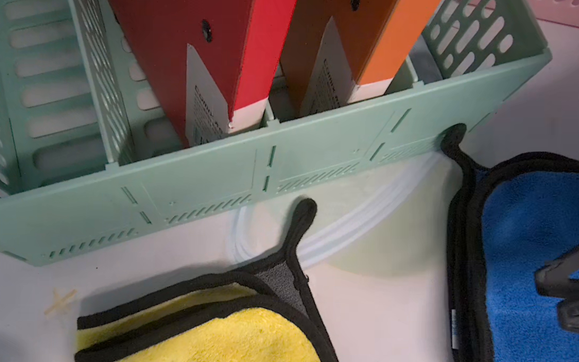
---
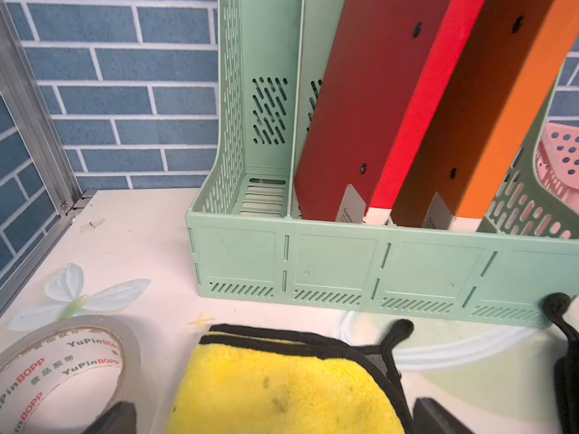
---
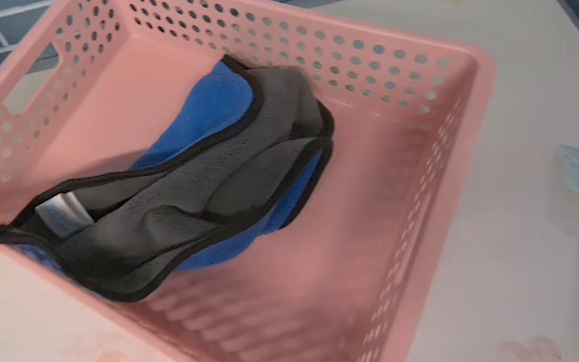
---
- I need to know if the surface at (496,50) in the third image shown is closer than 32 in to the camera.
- Yes
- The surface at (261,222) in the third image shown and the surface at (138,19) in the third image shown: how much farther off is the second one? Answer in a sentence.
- The depth of the surface at (138,19) in the third image shown minus the depth of the surface at (261,222) in the third image shown comes out to 5.1 in.
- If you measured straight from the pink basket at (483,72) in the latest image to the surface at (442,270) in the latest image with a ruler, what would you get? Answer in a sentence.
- A straight line from the pink basket at (483,72) in the latest image to the surface at (442,270) in the latest image would be 5.2 in long.
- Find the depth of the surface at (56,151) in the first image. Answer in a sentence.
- Looking through the camera, the surface at (56,151) in the first image is about 9.8 in away.
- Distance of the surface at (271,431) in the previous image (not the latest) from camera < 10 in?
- Yes
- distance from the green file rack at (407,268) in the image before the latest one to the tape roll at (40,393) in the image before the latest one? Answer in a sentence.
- Between the green file rack at (407,268) in the image before the latest one and the tape roll at (40,393) in the image before the latest one, the distance is 11.2 in.
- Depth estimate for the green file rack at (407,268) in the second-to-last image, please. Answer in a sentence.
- The green file rack at (407,268) in the second-to-last image lies at roughly 9.5 in from the camera.
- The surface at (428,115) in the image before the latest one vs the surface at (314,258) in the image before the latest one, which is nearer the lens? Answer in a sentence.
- For the surface at (428,115) in the image before the latest one versus the surface at (314,258) in the image before the latest one, closer to the camera is the surface at (428,115) in the image before the latest one.
